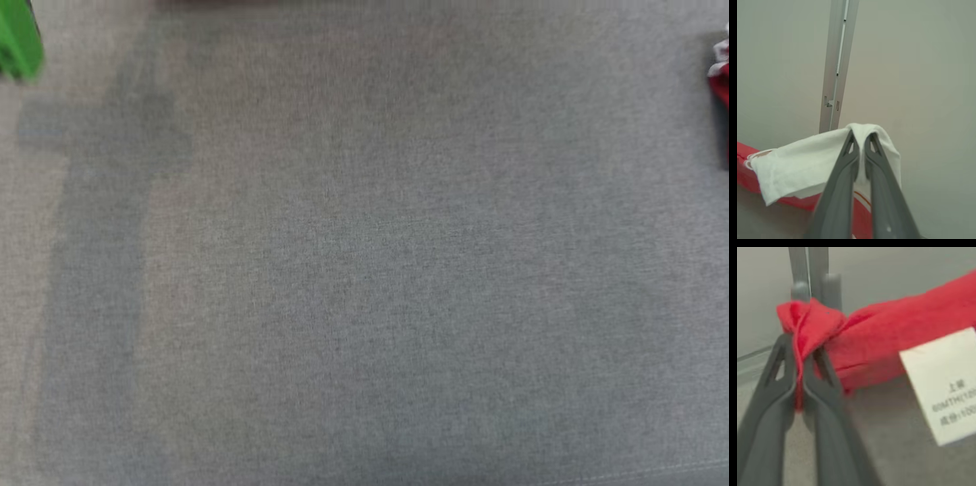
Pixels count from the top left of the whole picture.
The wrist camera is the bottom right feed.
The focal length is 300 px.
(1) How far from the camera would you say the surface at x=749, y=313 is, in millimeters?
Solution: 559 mm
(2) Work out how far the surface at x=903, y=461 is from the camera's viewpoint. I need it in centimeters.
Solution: 25.9 cm
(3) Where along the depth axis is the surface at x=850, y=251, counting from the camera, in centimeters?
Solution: 55.2 cm
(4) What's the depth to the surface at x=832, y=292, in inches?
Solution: 24.2 in
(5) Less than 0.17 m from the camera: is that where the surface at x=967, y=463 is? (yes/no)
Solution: no
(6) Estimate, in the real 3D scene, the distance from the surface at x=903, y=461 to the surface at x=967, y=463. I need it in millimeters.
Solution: 49 mm
